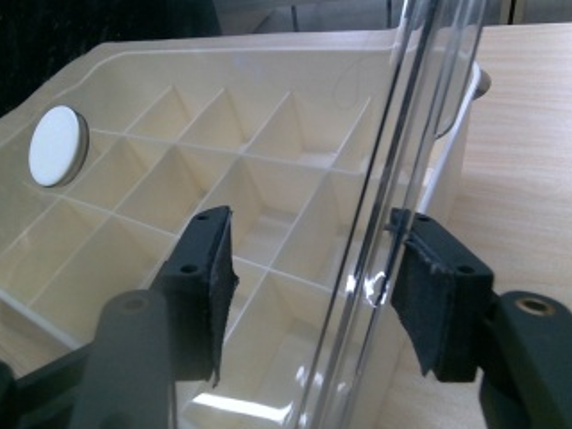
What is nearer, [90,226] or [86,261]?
[86,261]

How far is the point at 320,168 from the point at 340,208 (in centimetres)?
2.7

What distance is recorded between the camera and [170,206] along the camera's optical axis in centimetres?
25.7

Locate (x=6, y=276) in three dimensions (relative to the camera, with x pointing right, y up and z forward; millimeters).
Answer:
(-173, -38, 234)

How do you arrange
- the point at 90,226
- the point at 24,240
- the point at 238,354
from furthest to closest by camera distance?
the point at 90,226 > the point at 24,240 > the point at 238,354

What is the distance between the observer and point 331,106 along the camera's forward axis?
9.87 inches

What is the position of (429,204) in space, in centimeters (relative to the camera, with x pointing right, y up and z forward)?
(5.1, 0.3, 13.8)

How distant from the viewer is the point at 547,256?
19.2 centimetres

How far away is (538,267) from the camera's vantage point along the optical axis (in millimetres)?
190

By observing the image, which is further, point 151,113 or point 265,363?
point 151,113

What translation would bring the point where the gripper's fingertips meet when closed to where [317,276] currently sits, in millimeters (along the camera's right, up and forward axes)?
(12, -28, 103)

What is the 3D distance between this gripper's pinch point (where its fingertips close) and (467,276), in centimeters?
5.1

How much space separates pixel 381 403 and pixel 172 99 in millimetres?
266

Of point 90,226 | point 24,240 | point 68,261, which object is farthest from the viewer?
point 90,226

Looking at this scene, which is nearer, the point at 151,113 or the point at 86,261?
the point at 86,261

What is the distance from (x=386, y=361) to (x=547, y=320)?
95 mm

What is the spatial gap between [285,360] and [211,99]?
0.204m

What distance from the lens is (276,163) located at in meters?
0.218

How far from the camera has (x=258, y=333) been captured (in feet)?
0.569

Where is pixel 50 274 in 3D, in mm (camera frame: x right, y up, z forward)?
(-157, -40, 254)

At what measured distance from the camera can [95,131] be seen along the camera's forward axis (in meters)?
0.305

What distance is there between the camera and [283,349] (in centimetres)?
19.4

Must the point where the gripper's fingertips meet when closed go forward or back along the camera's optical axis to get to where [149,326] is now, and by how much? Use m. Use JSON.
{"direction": "back", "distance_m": 0.054}

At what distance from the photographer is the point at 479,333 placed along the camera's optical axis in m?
0.071

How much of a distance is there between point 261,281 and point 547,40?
294mm

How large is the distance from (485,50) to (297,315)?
0.862 ft

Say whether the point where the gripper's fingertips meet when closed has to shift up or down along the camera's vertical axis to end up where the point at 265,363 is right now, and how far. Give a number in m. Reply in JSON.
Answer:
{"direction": "down", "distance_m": 0.065}
